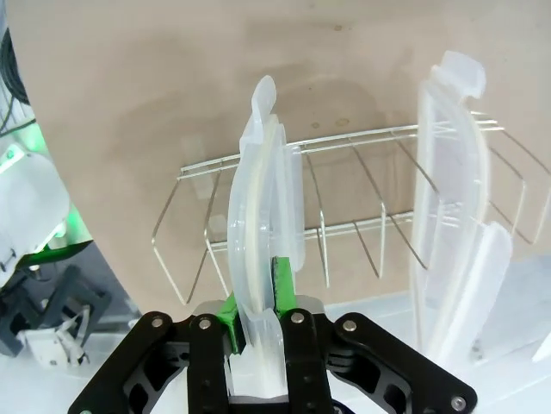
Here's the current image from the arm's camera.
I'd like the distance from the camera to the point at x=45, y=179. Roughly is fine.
It's roughly 40 cm from the lens.
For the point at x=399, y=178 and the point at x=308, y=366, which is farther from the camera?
The point at x=399, y=178, it's more distant.
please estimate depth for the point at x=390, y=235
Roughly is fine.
Maybe 31 cm.
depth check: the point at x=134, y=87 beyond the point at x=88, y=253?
No.
